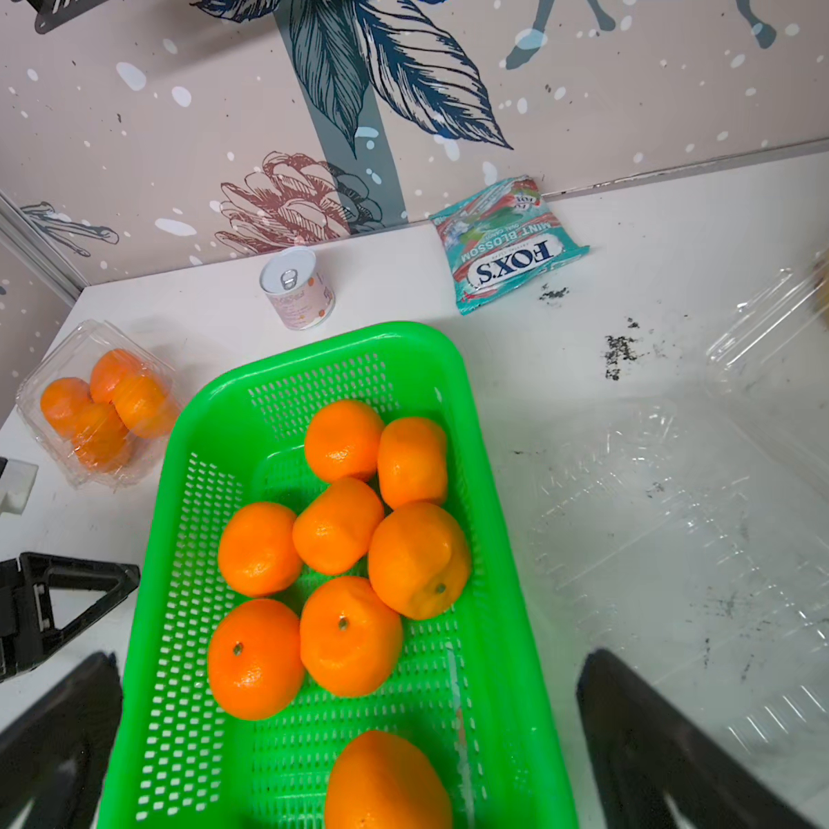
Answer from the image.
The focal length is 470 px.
Input: To grab the green tray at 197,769, do I steer left or right?
Output: Left
Input: I need to know whether the orange at 258,671 is less than 20in from the hand's fingertips.
Output: Yes
Input: At what distance from the camera does the green tray appear?
Output: 12.0in
